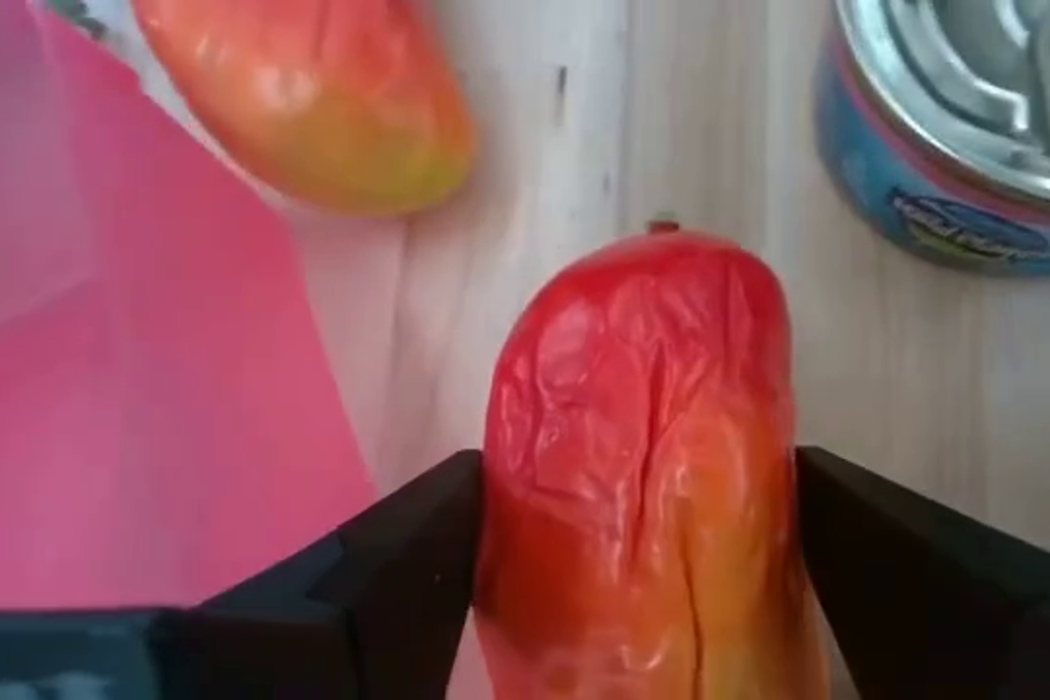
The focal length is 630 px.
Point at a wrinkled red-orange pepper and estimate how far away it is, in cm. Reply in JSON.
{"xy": [648, 599], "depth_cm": 8.3}
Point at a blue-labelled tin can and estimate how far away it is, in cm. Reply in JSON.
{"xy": [1010, 109], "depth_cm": 9.6}
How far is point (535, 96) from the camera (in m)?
0.16
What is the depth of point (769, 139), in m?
0.14
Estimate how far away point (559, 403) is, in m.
0.09
